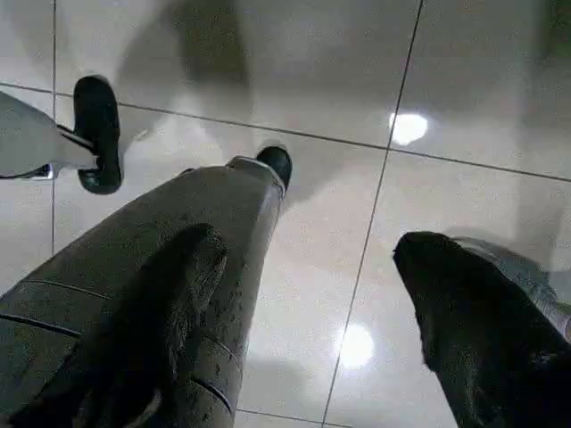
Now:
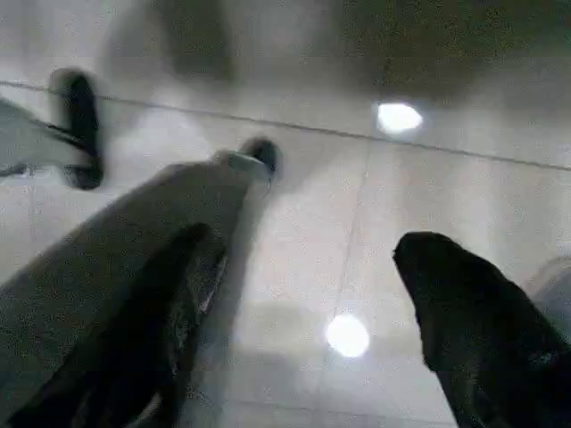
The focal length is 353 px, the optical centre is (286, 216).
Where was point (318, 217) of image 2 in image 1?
[331, 225]
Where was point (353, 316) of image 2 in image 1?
[364, 325]
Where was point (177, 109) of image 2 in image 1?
[194, 116]
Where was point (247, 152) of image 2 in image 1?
[262, 159]
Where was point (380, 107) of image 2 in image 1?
[396, 117]
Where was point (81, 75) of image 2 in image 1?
[101, 81]
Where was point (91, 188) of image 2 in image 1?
[110, 192]
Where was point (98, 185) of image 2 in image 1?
[117, 189]
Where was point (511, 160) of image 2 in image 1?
[529, 173]
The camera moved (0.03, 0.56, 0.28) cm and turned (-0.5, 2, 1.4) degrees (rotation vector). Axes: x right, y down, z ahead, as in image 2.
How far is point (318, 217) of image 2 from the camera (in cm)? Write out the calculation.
Match in image 1: (331, 225)
Lens distortion: small
With the camera's turn undone = (331, 225) rotated by (0.5, -2, -1.4) degrees = (319, 221)
Shift in y = 221 - 217 = 4 px, too small to triangulate
Depth ≈ 48.2 cm
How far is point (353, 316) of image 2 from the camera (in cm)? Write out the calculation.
Match in image 1: (364, 325)
Lens distortion: small
With the camera's turn undone = (364, 325) rotated by (0.5, -2, -1.4) degrees = (354, 319)
Shift in y = 319 - 316 = 3 px, too small to triangulate
Depth ≈ 52.3 cm
